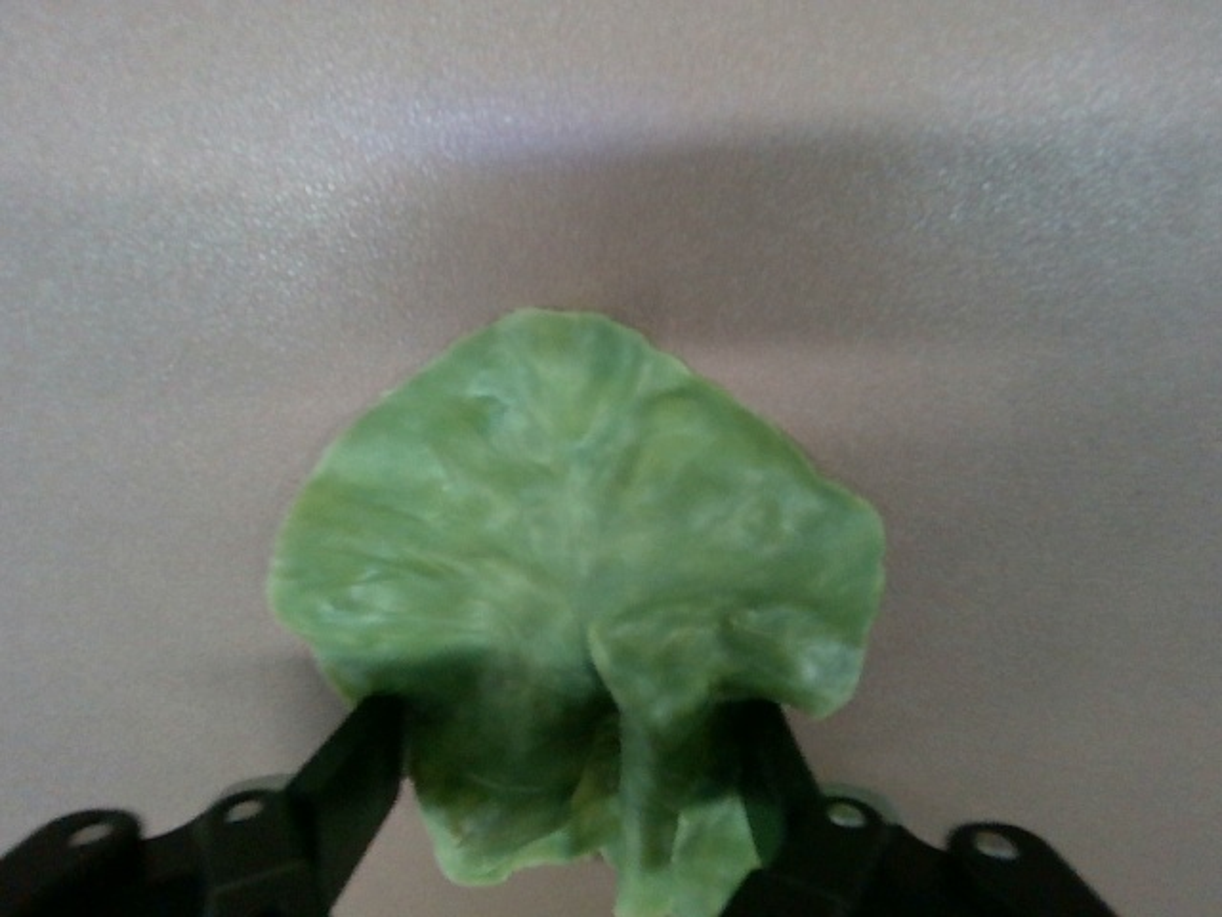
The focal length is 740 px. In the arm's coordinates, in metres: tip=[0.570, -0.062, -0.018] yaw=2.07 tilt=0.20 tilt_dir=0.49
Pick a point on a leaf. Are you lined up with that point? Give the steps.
Leaf: pixel (573, 533)
Where the gripper would land: (570, 746)
Gap right in the image ≈ 0.004 m
Gap up in the image ≈ 0.059 m
Image right, in the arm's axes = (cos(yaw), sin(yaw)) = (cos(2.07), sin(2.07)) = (-0.479, 0.878)
Image up, in the arm's axes = (-sin(yaw), cos(yaw)) = (-0.878, -0.479)
Move = gap right × image right + gap up × image up = 0.004 × (-0.479, 0.878) + 0.059 × (-0.878, -0.479) = (-0.054, -0.025) m
New position = tip + move = (0.570, -0.062) + (-0.054, -0.025) = (0.516, -0.087) m
Distance to move = √((-0.054)² + (-0.025)²) = 0.060 m
Lined up (within 0.02 m)? 0.060 ≥ 0.02, so no
